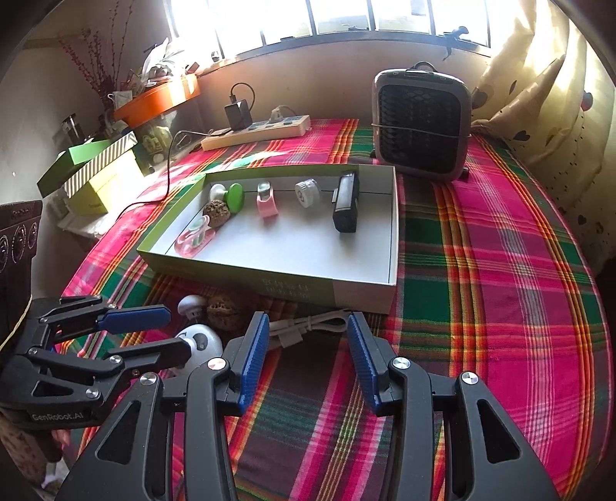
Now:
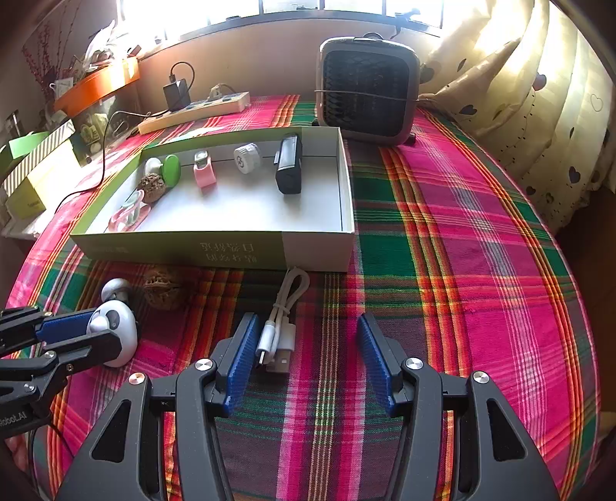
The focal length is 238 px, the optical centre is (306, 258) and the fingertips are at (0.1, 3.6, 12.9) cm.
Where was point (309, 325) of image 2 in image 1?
[347, 359]
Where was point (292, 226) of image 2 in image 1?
[344, 270]
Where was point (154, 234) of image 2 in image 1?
[220, 266]
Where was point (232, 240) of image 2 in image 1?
[290, 281]
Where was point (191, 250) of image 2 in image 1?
[253, 282]
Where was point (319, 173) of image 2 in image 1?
[374, 211]
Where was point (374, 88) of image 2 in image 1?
[427, 123]
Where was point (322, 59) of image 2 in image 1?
[377, 91]
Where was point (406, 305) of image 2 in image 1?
[436, 349]
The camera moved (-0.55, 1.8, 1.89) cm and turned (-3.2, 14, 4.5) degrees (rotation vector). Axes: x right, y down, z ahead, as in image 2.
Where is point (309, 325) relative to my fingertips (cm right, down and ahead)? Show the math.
Same point in image 1: (347, 359)
Lens distortion: too large to triangulate
Estimated depth ≈ 12.7 cm
Right of the camera = (x − centre x) × depth ÷ focal length = (309 − 306) × 12.7 ÷ 238 = 0.2 cm
Down from the camera = (y − centre y) × depth ÷ focal length = (325 − 258) × 12.7 ÷ 238 = 3.6 cm
Offset = (right, down, depth) − fingertips = (0.2, 3.6, 12.7) − (0.1, 3.6, 12.9) = (0.1, 0.0, -0.2) cm
Would the fingertips close on that exact spot? yes
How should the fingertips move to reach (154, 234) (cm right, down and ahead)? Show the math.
Same point in image 1: (220, 266)
Lens distortion: too large to triangulate
Estimated depth ≈ 12.5 cm
Right of the camera ≈ -9.4 cm
Down from the camera ≈ -1.5 cm
Offset = (right, down, depth) − fingertips = (-9.4, -1.5, 12.5) − (0.1, 3.6, 12.9) = (-9.5, -5.1, -0.4) cm
Would the fingertips close on that exact spot? no
